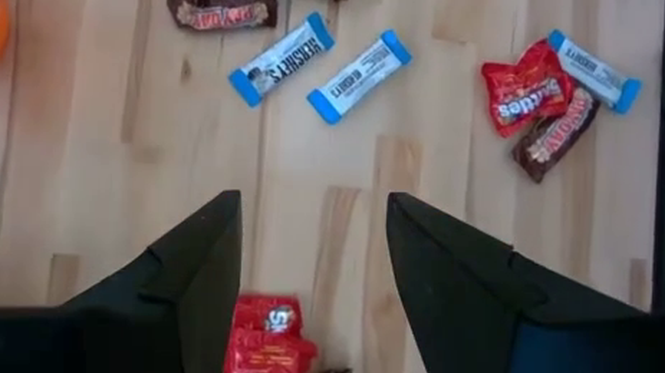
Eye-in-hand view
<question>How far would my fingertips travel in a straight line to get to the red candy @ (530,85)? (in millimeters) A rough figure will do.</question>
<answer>370 mm</answer>
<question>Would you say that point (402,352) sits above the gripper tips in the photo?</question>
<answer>no</answer>
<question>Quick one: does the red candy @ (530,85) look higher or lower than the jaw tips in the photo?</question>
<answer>higher</answer>
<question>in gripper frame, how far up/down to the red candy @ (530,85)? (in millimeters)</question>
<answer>down: 45 mm</answer>
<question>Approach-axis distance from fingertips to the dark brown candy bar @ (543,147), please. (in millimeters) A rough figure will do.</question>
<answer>282 mm</answer>
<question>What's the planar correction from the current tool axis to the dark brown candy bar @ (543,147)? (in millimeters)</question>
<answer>right: 226 mm, down: 97 mm</answer>
